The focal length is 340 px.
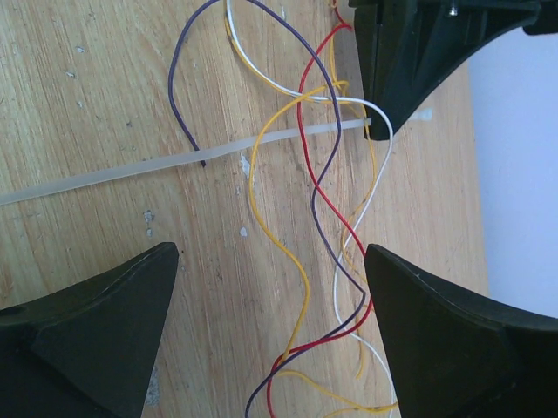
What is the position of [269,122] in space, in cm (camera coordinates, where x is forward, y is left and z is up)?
(20.5, 0.7, 5.3)

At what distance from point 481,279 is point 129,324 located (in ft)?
1.772

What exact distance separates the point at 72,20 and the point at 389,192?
26.2 cm

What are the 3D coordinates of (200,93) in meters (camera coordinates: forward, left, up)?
(0.175, 0.041, 0.060)

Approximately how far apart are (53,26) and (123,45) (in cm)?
2.6

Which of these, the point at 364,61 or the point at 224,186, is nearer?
the point at 224,186

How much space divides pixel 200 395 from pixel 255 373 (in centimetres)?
3.7

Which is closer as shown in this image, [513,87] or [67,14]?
[67,14]

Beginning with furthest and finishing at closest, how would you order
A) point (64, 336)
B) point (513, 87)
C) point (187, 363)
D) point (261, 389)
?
point (513, 87) → point (261, 389) → point (187, 363) → point (64, 336)

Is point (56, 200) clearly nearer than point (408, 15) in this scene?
Yes

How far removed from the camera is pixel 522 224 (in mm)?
537

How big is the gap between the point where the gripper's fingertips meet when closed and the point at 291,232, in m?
0.073

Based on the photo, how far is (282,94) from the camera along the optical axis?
21.7 centimetres

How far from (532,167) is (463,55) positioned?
0.407m

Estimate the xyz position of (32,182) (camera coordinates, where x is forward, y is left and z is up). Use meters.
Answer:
(0.123, 0.090, 0.010)

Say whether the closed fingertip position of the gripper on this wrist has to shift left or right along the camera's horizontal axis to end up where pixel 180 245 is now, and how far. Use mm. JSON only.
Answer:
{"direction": "left", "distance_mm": 43}

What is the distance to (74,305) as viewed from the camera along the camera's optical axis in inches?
3.09

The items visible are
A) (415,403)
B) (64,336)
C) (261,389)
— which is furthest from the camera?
(261,389)

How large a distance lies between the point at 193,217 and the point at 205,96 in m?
0.063

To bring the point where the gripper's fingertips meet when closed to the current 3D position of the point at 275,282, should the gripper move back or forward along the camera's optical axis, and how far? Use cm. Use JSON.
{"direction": "forward", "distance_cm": 6.0}

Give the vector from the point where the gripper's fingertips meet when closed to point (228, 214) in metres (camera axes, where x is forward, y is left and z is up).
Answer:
(0.037, 0.023, 0.016)

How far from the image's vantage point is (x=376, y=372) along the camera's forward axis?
29.0cm

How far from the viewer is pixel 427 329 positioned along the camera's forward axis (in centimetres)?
9.1

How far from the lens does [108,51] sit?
143mm

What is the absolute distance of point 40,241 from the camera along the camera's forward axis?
0.408 feet

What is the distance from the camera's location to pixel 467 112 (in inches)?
19.01

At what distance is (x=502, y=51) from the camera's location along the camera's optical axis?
0.505 metres
